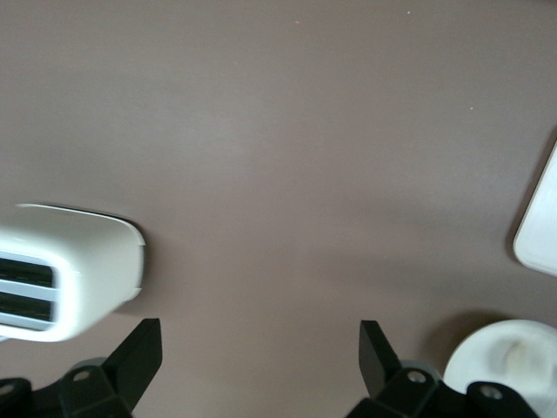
> Depth-wise, which is further back, pixel x=131, y=148 or the white slotted appliance at x=70, y=270?
pixel x=131, y=148
> What's the z-distance of pixel x=173, y=148 from the camera? Round it.
51 cm
> Could you tell me how far apart pixel x=131, y=148 and the white slotted appliance at x=70, y=270 really are? Round it.
21 cm
> What's the camera depth reading for pixel x=448, y=338? Round it.
52 cm
